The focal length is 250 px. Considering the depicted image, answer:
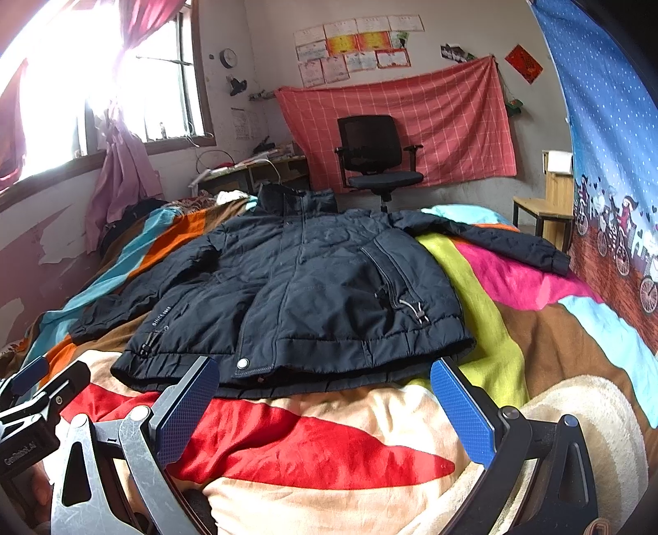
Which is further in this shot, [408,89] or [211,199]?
[408,89]

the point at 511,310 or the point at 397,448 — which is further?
the point at 511,310

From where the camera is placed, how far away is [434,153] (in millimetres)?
1693

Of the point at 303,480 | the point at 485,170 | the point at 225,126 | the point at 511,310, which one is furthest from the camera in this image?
the point at 485,170

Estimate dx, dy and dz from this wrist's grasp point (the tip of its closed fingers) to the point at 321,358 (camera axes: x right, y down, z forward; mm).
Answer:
(-4, 40, 131)

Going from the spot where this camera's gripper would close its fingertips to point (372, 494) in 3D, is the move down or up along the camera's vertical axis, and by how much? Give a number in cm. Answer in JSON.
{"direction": "down", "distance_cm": 12.8}

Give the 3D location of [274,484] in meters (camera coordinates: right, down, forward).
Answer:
(-0.042, 0.171, 0.165)

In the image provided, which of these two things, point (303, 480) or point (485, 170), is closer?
point (303, 480)

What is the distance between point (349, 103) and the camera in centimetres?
163.3

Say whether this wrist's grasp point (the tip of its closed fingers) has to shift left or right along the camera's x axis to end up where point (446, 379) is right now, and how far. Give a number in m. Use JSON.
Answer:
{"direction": "right", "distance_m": 0.051}

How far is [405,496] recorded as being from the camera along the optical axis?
13.9 centimetres

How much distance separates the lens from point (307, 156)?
6.287ft

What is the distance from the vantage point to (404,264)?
38.3cm

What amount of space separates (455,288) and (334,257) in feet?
0.659

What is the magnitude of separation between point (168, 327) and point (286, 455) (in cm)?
26.2

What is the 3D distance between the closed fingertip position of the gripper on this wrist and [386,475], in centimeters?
13.3

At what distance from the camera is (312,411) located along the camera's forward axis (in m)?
0.238

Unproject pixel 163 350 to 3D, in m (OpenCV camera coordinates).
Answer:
(-0.214, 0.086, 0.280)

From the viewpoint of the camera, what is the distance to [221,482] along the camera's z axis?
170mm

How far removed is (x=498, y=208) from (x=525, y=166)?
1.635ft

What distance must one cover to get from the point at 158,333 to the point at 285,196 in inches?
22.48

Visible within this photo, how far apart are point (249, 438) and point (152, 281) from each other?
0.485 m

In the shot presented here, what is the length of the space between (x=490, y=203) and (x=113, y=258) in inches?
97.73

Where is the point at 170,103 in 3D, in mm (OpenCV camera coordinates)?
(-948, -1127, 1030)

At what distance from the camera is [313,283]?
1.128ft

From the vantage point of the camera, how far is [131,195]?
0.767 meters

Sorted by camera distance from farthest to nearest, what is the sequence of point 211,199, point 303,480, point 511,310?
point 211,199, point 511,310, point 303,480
